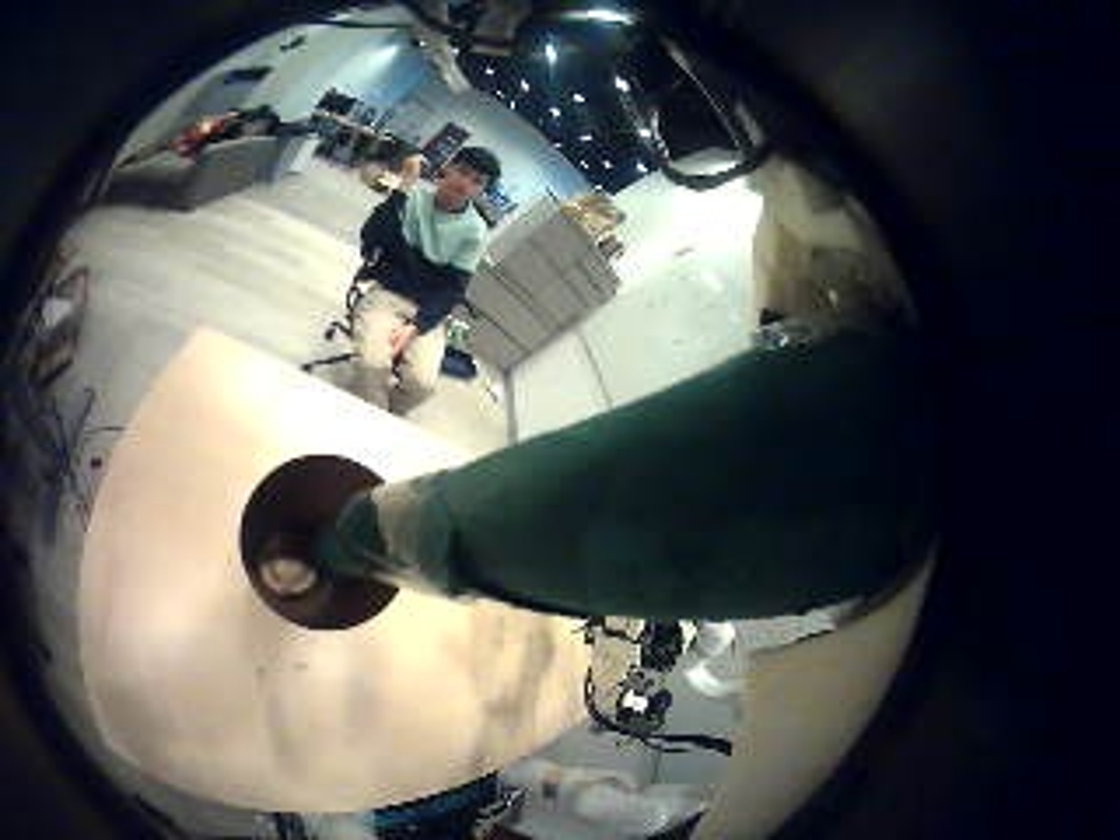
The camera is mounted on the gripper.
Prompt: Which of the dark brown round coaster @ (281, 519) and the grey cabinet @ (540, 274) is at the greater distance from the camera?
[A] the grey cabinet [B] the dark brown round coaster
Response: A

